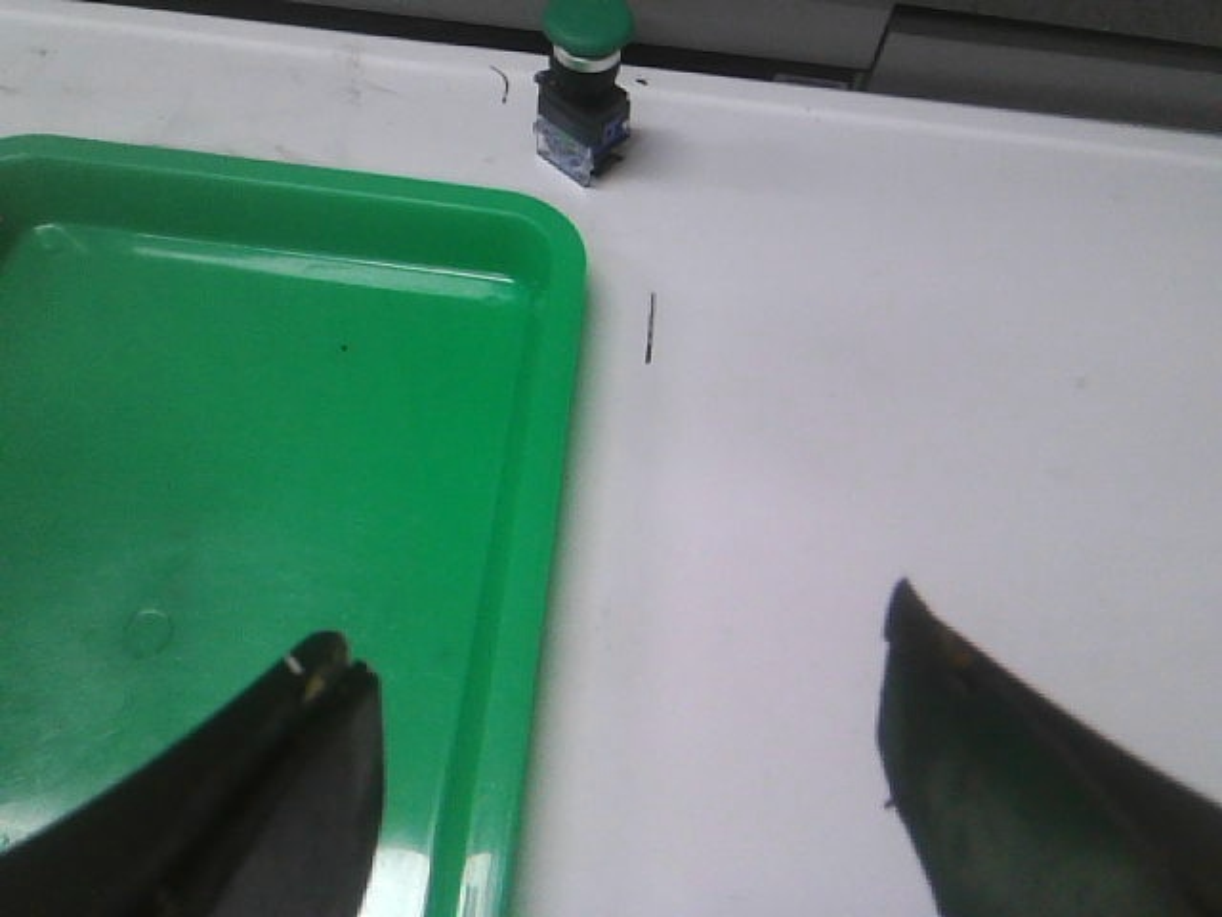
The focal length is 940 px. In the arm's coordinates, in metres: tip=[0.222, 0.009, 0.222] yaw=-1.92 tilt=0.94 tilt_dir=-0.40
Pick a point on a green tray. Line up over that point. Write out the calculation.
Green tray: pixel (287, 381)
Spot straight below the gripper: (592, 910)
Gap right in the image ≈ -0.120 m
Gap up in the image ≈ 0.186 m
Image right, in the arm's axes = (cos(yaw), sin(yaw)) = (cos(-1.92), sin(-1.92)) = (-0.342, -0.940)
Image up, in the arm's axes = (-sin(yaw), cos(yaw)) = (0.940, -0.342)
Move = gap right * image right + gap up * image up = -0.120 * (-0.342, -0.940) + 0.186 * (0.940, -0.342) = (0.216, 0.049) m
Target = tip + move = (0.222, 0.009) + (0.216, 0.049) = (0.438, 0.058) m
Length of the move = sqrt(0.216^2 + 0.049^2) = 0.221 m
Lined up before moving (within 0.02 m)? 0.221 >= 0.02, so no
